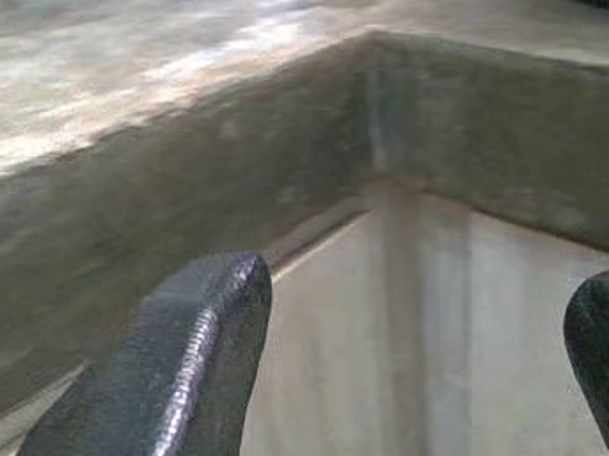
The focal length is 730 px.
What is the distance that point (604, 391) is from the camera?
9.0 centimetres

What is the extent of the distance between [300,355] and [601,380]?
0.270 meters

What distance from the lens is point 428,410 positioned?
0.456 m

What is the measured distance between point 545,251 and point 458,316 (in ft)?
0.281

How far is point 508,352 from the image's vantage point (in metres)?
0.384

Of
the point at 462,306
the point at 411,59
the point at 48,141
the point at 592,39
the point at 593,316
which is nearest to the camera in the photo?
the point at 593,316

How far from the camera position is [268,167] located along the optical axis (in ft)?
0.986

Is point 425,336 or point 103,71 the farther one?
point 425,336

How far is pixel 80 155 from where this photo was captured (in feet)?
0.781

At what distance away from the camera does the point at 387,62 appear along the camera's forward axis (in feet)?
1.049

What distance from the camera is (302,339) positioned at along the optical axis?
35.2 cm

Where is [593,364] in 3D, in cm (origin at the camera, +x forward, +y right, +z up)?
(9.2, 3.8, -1.8)

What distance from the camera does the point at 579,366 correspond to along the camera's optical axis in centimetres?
9.8

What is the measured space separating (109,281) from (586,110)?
18.4 centimetres

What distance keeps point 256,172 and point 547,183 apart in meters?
0.120

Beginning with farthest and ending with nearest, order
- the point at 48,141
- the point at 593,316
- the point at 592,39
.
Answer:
the point at 592,39, the point at 48,141, the point at 593,316

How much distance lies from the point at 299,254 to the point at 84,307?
0.107 meters

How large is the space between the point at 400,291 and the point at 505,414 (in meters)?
0.098

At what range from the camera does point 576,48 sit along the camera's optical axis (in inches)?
10.61

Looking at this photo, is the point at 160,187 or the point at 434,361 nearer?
the point at 160,187

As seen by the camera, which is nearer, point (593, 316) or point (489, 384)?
point (593, 316)

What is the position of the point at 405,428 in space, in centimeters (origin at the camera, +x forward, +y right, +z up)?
(45.4, 6.5, -12.7)

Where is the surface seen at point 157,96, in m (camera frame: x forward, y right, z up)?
(0.269, -0.053, 0.048)
